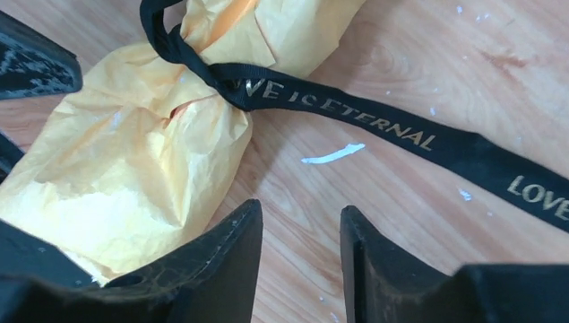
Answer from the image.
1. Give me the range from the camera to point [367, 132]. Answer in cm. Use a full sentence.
Along the camera's viewing axis, point [367, 132] is 18.2 cm out.
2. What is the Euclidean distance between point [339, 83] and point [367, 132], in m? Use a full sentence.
From point [339, 83] to point [367, 132] it is 0.035 m.
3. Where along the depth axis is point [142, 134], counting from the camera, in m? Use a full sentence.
Point [142, 134] is at a depth of 0.189 m.
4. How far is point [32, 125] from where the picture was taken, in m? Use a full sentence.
In camera coordinates, point [32, 125] has a depth of 0.229 m.
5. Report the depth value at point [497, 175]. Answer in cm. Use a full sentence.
The distance between the lens and point [497, 175] is 18.6 cm.
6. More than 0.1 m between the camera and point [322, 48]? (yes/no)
yes
